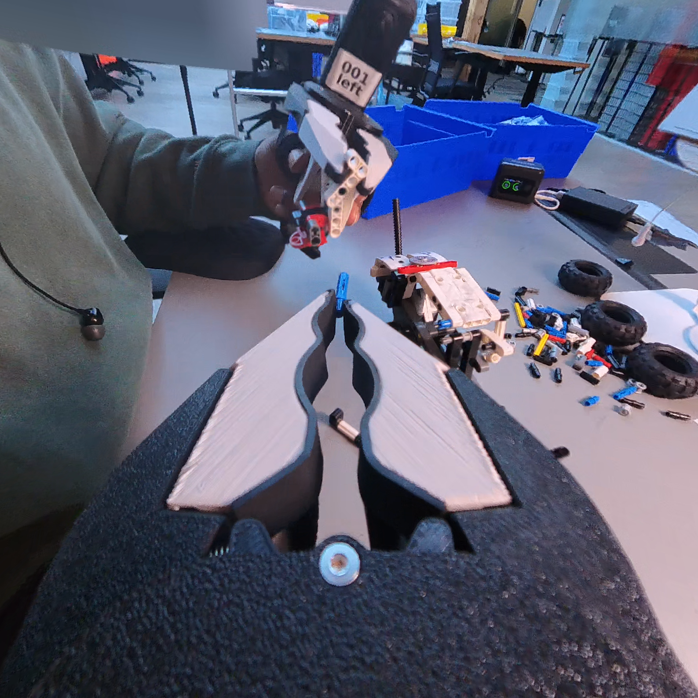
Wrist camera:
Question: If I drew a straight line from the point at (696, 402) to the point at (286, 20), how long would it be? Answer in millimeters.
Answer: 3198 mm

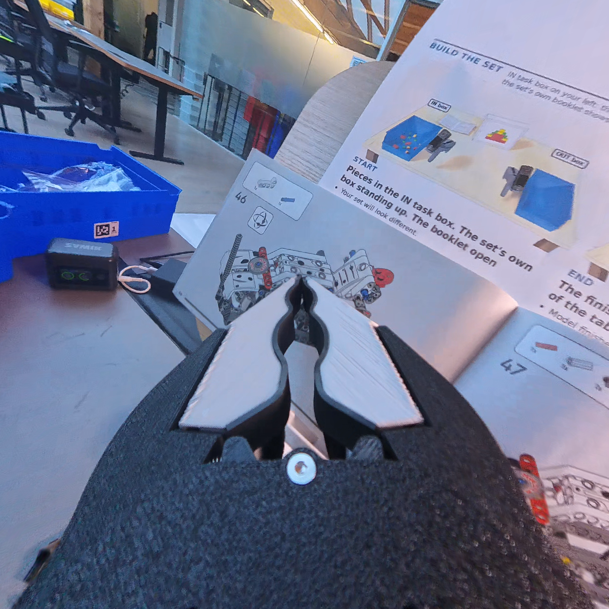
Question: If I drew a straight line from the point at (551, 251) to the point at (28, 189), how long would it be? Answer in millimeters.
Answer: 664 mm

